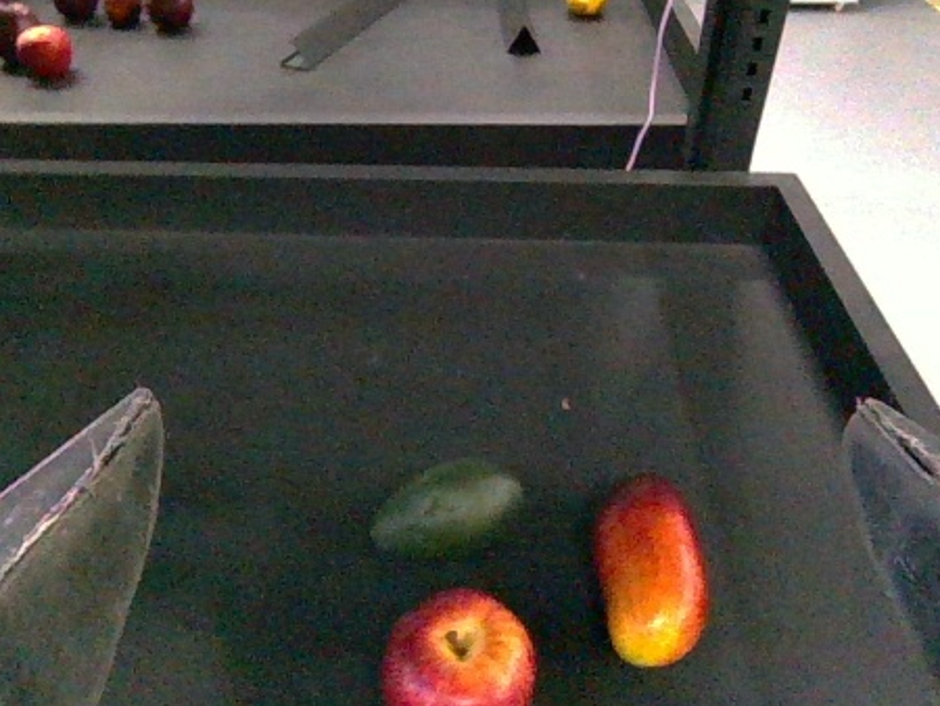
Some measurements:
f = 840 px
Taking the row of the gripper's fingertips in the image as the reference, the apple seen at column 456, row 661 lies below it.
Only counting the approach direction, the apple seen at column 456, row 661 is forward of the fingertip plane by 17.6 centimetres.
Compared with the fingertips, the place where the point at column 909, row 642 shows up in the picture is lower.
